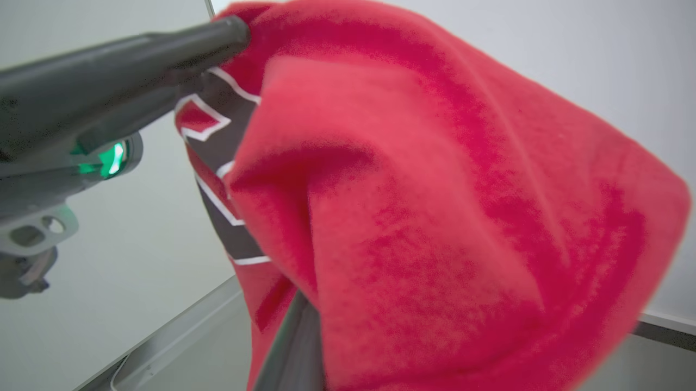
(1) depth of point 109,67
Solution: Approx. 7.6 cm.
(2) If I'm looking through this camera, how far away is point 155,276?
Solution: Approx. 61.8 cm.
(3) Would point 57,298 be farther from the viewpoint than point 163,275? Return a boolean.
Solution: False
(4) Distance of point 569,89 from the lens?
Solution: Approx. 41.9 cm.
(5) how far away is point 120,308 from the camera in this shot
Solution: Approx. 57.2 cm.
(6) Check: point 124,348 nearer than 30 cm to camera? Return a boolean.
Solution: False
